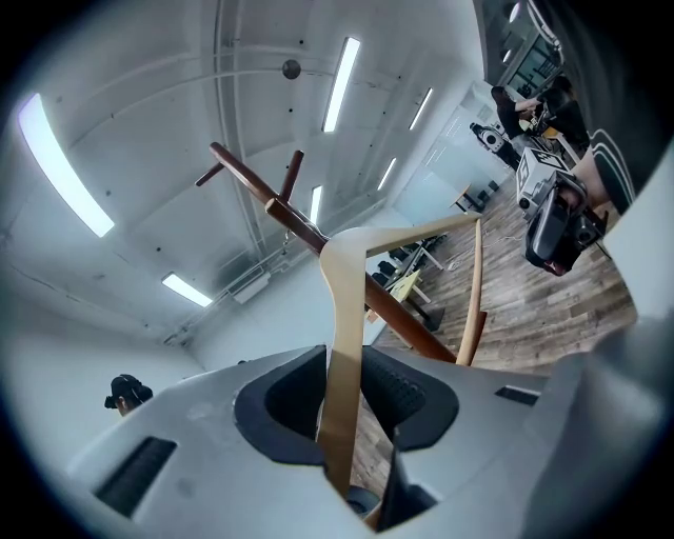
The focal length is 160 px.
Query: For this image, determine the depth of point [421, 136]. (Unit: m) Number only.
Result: 3.991
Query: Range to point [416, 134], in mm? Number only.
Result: 4029
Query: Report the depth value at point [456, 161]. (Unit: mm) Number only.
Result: 3700
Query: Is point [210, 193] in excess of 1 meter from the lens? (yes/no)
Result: Yes
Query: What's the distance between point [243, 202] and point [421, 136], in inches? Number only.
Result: 223.0
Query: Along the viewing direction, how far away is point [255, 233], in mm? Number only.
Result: 3042
